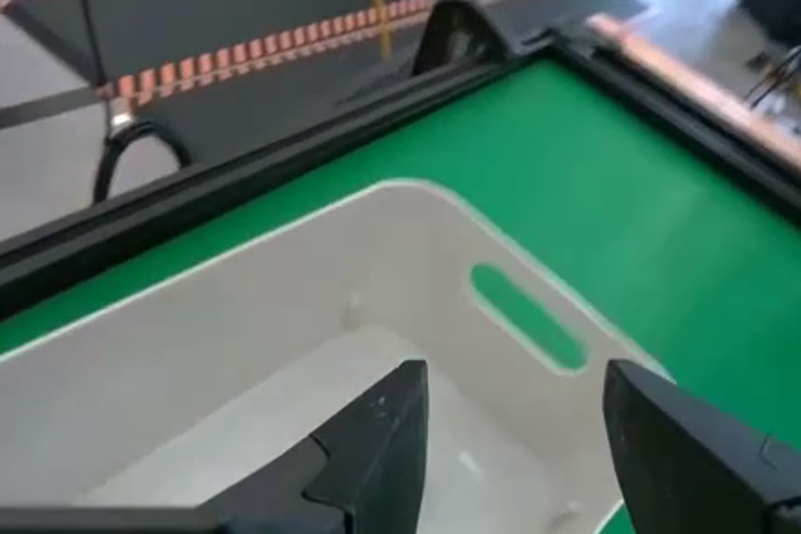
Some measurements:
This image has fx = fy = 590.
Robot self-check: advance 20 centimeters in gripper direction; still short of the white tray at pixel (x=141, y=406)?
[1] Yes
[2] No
[2] No
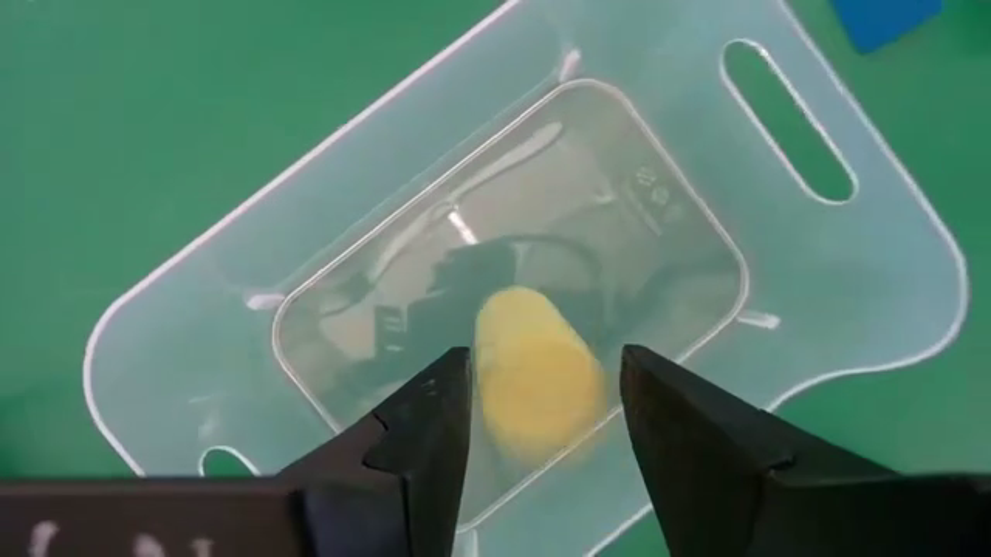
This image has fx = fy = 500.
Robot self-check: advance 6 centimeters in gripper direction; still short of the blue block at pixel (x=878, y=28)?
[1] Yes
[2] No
[1] Yes
